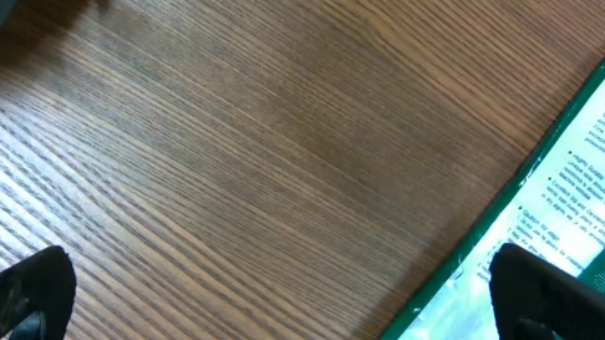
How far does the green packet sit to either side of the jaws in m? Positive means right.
0.138

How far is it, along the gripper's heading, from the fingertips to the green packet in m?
0.077

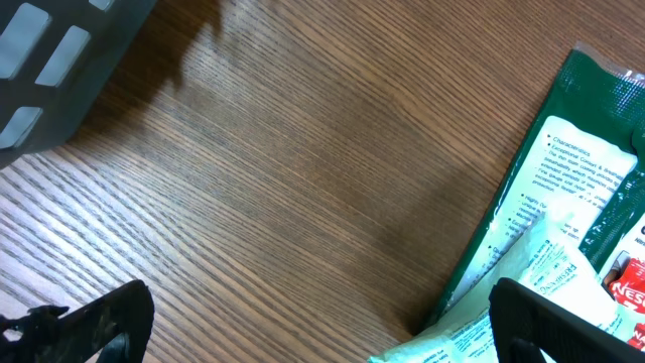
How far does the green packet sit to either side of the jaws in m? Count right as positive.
0.138

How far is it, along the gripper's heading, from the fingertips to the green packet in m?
0.092

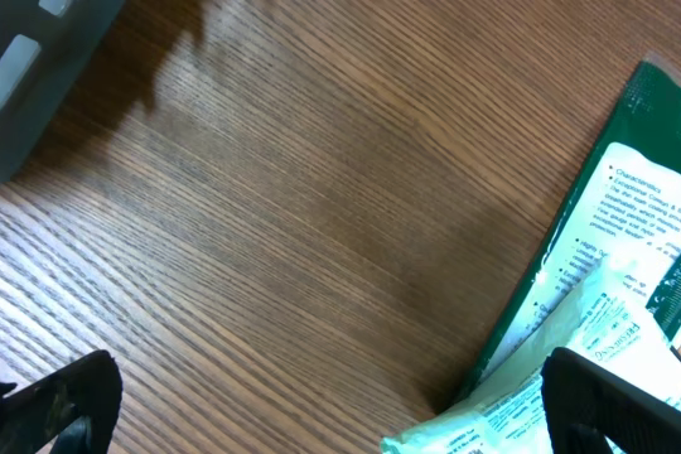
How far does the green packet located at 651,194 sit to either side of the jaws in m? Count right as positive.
0.141

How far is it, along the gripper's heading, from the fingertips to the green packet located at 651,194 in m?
0.098

